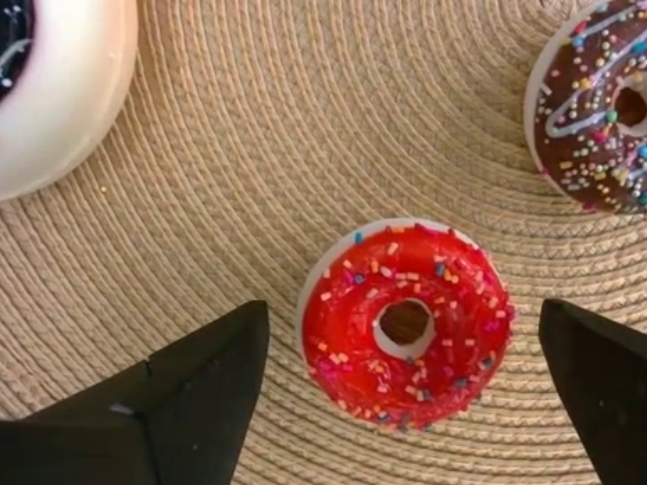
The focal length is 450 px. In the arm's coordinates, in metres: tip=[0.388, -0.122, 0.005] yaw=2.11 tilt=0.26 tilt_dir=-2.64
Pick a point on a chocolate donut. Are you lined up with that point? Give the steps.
Chocolate donut: pixel (639, 92)
Spot straight below the gripper: (415, 322)
Gap right in the image ~ 0.052 m
Gap up in the image ~ 0.055 m
Image right, in the arm's axes = (cos(yaw), sin(yaw)) = (cos(2.11), sin(2.11)) = (-0.513, 0.858)
Image up, in the arm's axes = (-sin(yaw), cos(yaw)) = (-0.858, -0.513)
Move = gap right * image right + gap up * image up = 0.052 * (-0.513, 0.858) + 0.055 * (-0.858, -0.513) = (-0.074, 0.016) m
Goal = tip + move = (0.388, -0.122) + (-0.074, 0.016) = (0.314, -0.106) m
Distance to move = sqrt((-0.074)**2 + 0.016**2) = 0.076 m
Lined up (within 0.02 m)? 0.076 >= 0.02, so no
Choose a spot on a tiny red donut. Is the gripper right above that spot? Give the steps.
Tiny red donut: pixel (404, 261)
Spot straight below the gripper: (415, 322)
Gap right in the image ~ -0.004 m
Gap up in the image ~ 0.016 m
Image right, in the arm's axes = (cos(yaw), sin(yaw)) = (cos(2.11), sin(2.11)) = (-0.513, 0.858)
Image up, in the arm's axes = (-sin(yaw), cos(yaw)) = (-0.858, -0.513)
Move = gap right * image right + gap up * image up = -0.004 * (-0.513, 0.858) + 0.016 * (-0.858, -0.513) = (-0.012, -0.012) m
Goal = tip + move = (0.388, -0.122) + (-0.012, -0.012) = (0.376, -0.134) m
Distance to move = sqrt((-0.012)**2 + (-0.012)**2) = 0.017 m
Lined up (within 0.02 m)? 0.017 < 0.02, so yes
